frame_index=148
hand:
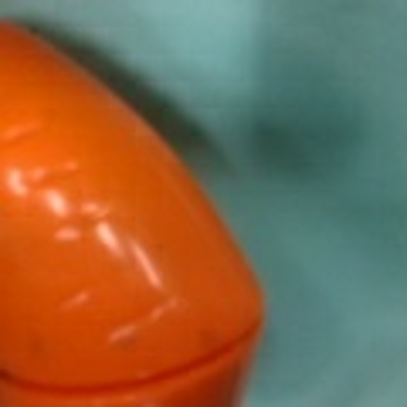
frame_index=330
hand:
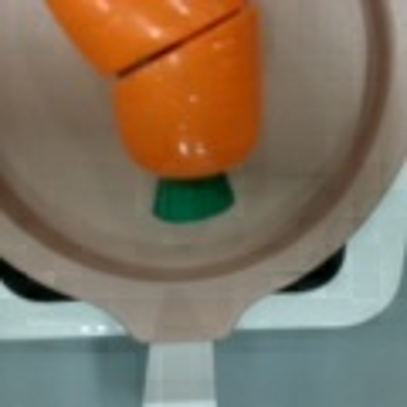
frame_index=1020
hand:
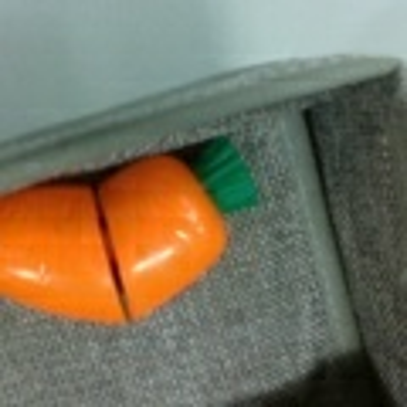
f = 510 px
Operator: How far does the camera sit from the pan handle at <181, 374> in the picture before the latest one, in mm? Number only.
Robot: 144
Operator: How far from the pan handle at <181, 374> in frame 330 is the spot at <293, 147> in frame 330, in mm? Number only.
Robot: 71
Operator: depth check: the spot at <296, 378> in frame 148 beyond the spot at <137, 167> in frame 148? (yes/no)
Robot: Yes.
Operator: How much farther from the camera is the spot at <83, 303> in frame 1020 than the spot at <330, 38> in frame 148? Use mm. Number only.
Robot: 55
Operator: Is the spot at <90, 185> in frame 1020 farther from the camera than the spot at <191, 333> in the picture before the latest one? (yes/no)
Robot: No.
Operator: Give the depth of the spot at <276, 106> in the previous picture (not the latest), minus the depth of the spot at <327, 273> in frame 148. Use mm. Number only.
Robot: 58
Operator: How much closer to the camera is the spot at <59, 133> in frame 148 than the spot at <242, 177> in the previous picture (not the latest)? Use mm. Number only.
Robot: 96
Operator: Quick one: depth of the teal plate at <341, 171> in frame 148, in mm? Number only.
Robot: 76
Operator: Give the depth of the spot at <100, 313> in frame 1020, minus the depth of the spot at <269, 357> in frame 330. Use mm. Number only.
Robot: -99
